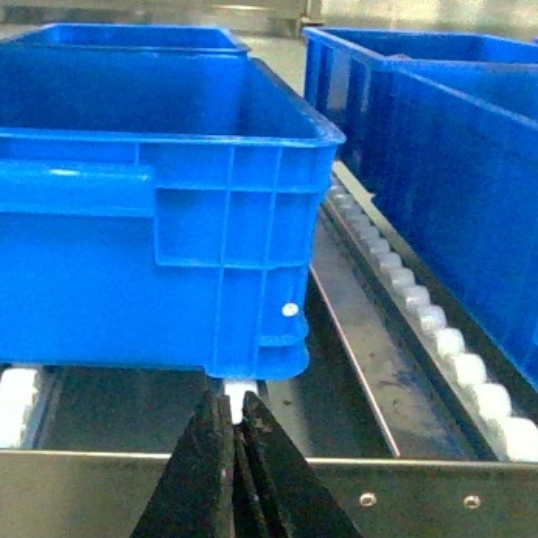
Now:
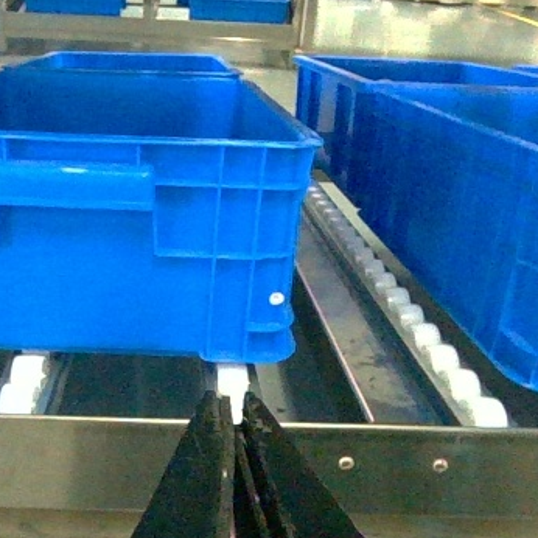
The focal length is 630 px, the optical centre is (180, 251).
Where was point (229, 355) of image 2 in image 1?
[237, 371]
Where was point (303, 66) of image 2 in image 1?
[314, 39]
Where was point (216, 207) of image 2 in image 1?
[225, 212]
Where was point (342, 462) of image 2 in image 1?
[364, 499]
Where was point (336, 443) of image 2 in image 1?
[358, 479]
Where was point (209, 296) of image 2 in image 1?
[216, 308]
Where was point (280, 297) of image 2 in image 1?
[294, 308]
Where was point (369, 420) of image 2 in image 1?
[394, 454]
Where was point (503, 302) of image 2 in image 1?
out of view
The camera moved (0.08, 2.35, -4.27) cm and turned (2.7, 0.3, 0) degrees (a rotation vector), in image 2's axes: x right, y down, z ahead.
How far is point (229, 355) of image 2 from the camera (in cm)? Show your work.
Same point in image 1: (237, 371)
Lens distortion: small
Without the rotation = (237, 371) rotated by (-2.7, -0.3, 0) degrees = (234, 402)
Parallax in y = 402 - 355 = 47 px
Pixels from centre = 402 - 251 = 151 px
Depth = (focal length · move down - pixels from centre · move ahead) / parallax = (630 · 2.35 - 151 · (-4.27)) / 47 = (1480.5 - (-644.77)) / 47 = 2125.27 / 47 = 45.2 cm
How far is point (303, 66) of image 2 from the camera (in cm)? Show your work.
Same point in image 1: (314, 39)
Lens distortion: small
Without the rotation = (314, 39) rotated by (-2.7, -0.3, 0) degrees = (309, 72)
Parallax in x = 309 - 303 = 6 px, too small to triangulate
Estimated depth ≈ 113.4 cm
